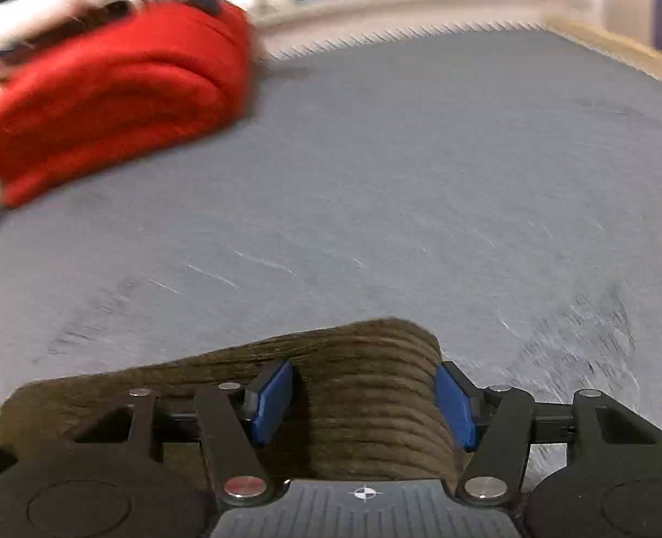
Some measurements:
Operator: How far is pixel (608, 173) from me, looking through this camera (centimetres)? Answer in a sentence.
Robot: Relative to the camera, pixel (608, 173) sits at a depth of 35 centimetres.
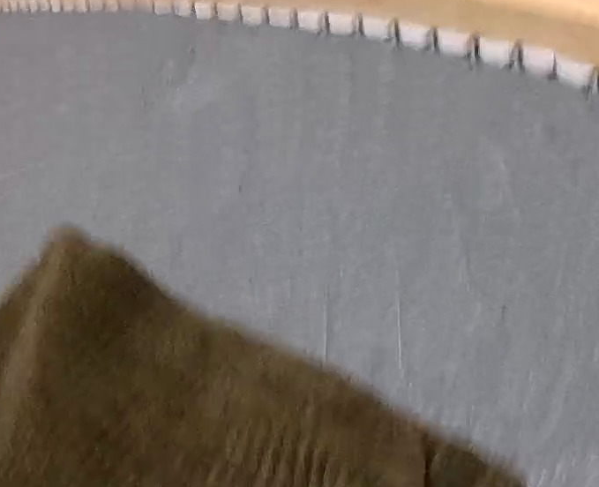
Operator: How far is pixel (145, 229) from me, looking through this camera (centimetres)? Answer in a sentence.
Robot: Relative to the camera, pixel (145, 229) sits at a depth of 36 centimetres.
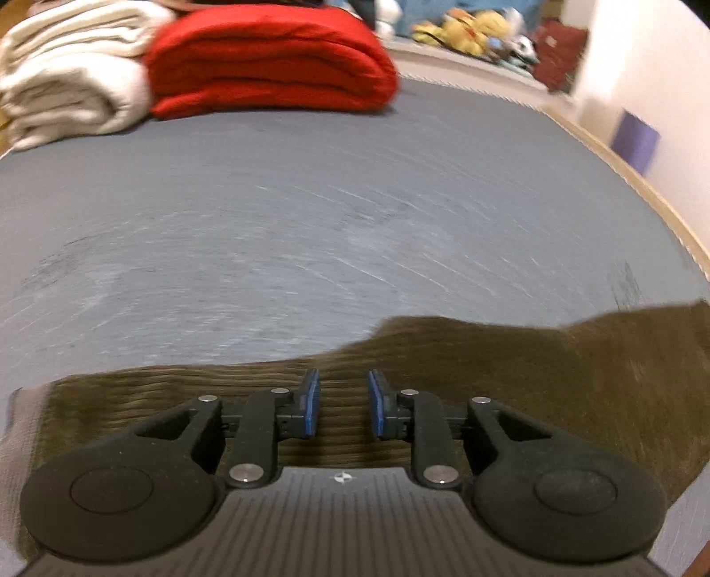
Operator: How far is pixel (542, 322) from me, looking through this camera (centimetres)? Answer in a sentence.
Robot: Relative to the camera, pixel (542, 322) sits at a depth of 32 centimetres.
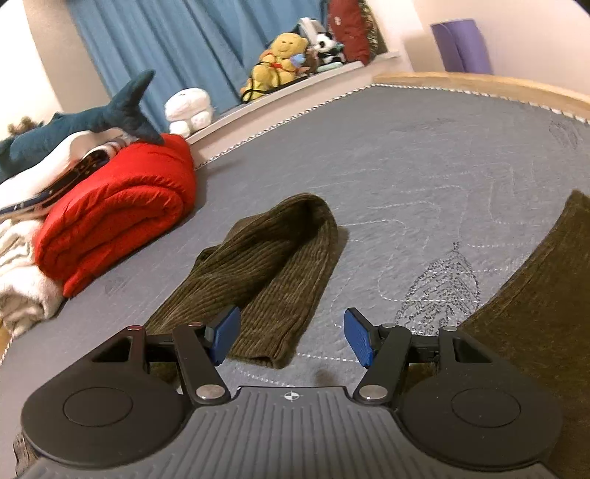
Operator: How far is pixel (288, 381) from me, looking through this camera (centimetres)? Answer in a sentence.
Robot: Relative to the camera, pixel (288, 381) sits at a depth of 26 centimetres.
